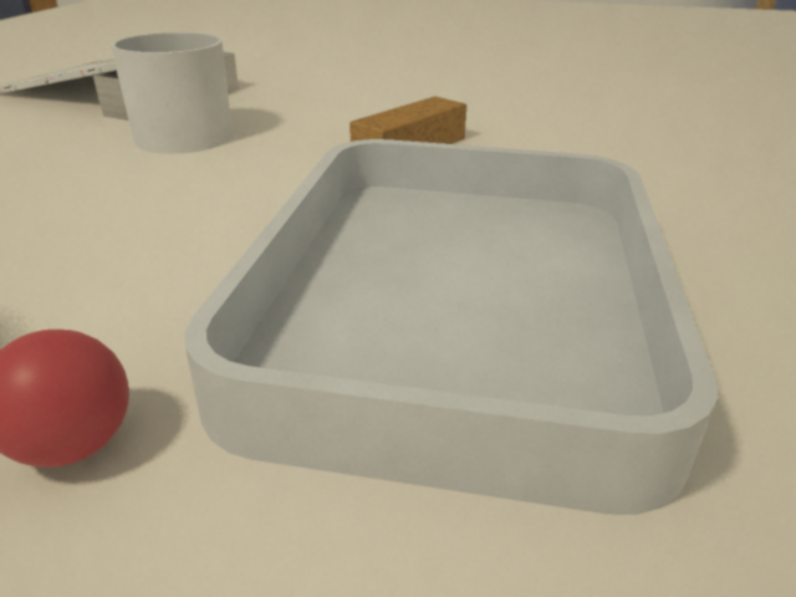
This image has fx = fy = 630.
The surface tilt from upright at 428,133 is 0°.
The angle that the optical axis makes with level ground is 33°.
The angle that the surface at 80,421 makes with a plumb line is 11°.
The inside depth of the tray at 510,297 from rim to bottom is 2.5 cm.
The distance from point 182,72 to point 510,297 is 26.1 cm.
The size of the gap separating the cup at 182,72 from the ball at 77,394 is 24.3 cm.
